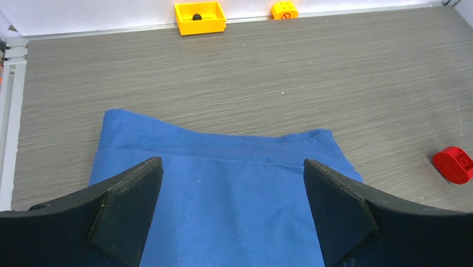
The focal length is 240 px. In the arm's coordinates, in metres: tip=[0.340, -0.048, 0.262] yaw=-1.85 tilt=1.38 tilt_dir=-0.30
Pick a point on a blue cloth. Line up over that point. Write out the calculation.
Blue cloth: at (232, 219)
Going straight down, the gripper lands at: (218, 215)
Offset right in the image ~ 0.017 m
Offset up in the image ~ -0.005 m
Image right, in the arm's axes = (cos(yaw), sin(yaw)) = (cos(-1.85), sin(-1.85)) = (-0.276, -0.961)
Image up, in the arm's axes = (-sin(yaw), cos(yaw)) = (0.961, -0.276)
Move = offset right * image right + offset up * image up = 0.017 * (-0.276, -0.961) + (-0.005) * (0.961, -0.276) = (-0.009, -0.015) m
Target = tip + move = (0.340, -0.048) + (-0.009, -0.015) = (0.331, -0.063) m
Distance to move = sqrt((-0.009)**2 + (-0.015)**2) = 0.017 m
Lined up to begin with (within 0.02 m)? 0.017 < 0.02, so yes
